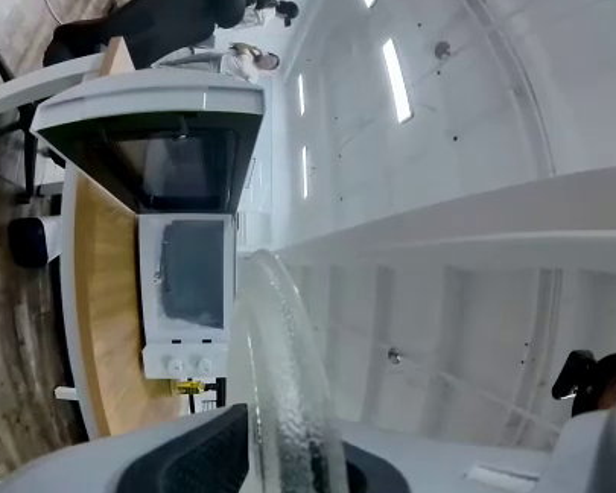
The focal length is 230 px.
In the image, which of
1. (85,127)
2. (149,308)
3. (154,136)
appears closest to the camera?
(85,127)

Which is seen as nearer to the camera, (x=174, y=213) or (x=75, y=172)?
(x=75, y=172)

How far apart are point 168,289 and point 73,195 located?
1.012ft

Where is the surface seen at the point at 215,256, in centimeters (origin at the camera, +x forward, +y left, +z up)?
(53.2, 22.5, -2.0)

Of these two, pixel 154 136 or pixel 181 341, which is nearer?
pixel 154 136

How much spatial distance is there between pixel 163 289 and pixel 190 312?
91 millimetres

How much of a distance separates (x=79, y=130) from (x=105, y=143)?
0.040 meters

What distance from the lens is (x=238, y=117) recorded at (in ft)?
0.725

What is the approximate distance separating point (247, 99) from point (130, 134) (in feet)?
0.450

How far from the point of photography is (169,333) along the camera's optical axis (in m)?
0.477

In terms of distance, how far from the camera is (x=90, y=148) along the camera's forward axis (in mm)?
196

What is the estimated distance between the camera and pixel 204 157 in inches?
11.77

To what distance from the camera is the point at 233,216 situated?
55.0cm

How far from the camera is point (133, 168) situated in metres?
0.281

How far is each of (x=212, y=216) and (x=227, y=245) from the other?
0.265ft

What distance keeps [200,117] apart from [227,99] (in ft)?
0.111

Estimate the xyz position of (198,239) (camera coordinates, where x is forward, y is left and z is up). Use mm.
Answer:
(519, 263, 24)

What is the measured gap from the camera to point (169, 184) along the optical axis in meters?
0.373

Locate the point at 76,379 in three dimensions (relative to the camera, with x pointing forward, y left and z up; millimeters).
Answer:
(214, 375, -207)

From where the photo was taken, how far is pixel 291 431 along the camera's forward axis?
0.070 metres

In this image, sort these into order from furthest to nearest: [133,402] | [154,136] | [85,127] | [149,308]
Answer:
[149,308] > [133,402] > [154,136] > [85,127]

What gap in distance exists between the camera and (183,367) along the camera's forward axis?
44.8 centimetres
